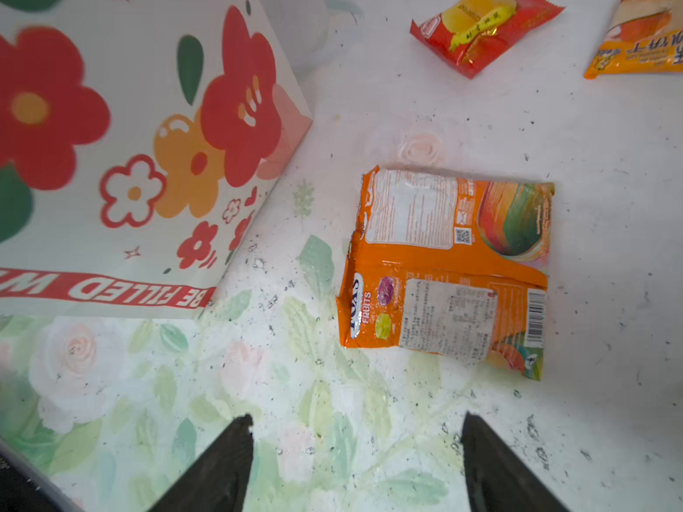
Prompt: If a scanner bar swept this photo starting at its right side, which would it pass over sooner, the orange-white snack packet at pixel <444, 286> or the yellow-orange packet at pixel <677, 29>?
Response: the yellow-orange packet

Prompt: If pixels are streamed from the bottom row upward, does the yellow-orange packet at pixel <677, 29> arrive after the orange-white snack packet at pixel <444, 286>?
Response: yes

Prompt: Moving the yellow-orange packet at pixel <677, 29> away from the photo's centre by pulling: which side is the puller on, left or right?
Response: right

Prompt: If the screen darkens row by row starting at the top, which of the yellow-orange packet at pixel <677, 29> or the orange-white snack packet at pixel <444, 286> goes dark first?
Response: the yellow-orange packet

